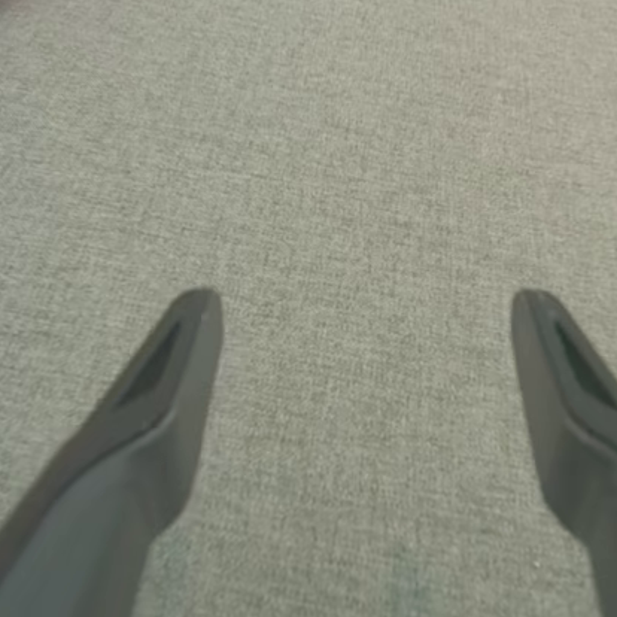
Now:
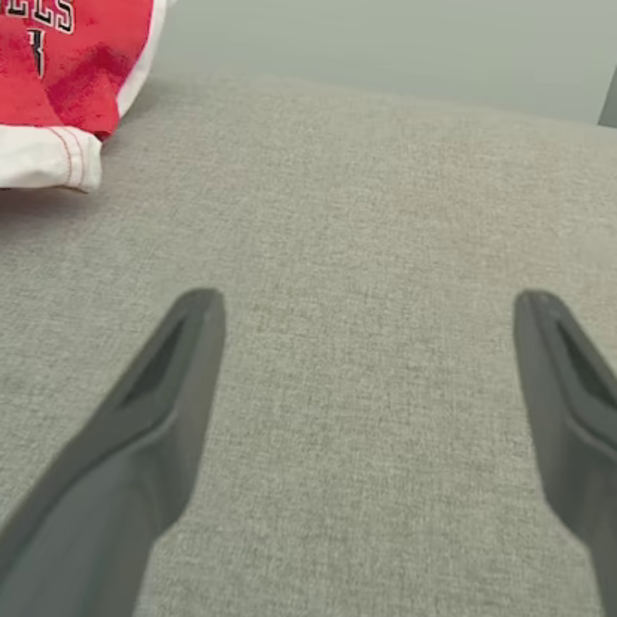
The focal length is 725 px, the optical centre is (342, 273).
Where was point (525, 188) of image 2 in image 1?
[553, 12]
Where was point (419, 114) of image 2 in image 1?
out of view
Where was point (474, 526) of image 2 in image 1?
[472, 429]
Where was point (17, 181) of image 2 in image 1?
out of view
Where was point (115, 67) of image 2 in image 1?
out of view
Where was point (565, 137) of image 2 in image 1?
out of view
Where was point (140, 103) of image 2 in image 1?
out of view
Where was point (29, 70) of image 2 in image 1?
out of view
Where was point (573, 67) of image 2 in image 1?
out of view
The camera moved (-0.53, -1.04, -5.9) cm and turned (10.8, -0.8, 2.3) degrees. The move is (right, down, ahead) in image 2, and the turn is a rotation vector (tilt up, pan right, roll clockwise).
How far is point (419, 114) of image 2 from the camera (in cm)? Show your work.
Same point in image 1: out of view, so can't triangulate
Estimated depth ≈ 46.0 cm
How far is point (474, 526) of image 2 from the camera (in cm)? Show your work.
Same point in image 1: (472, 429)
Lens distortion: small
Without the rotation = (472, 429) rotated by (-10.8, 0.8, -2.3) degrees = (500, 574)
Disparity in y = 574 − 526 = 48 px
Pixels from centre = 574 − 273 = 301 px
Depth = (focal length × move down − pixels from centre × move ahead) ÷ disparity = (725 × (-1.04) − 301 × (-5.9)) ÷ 48 = (-754 − (-1775.9)) ÷ 48 = 1021.9 ÷ 48 = 21.3 cm
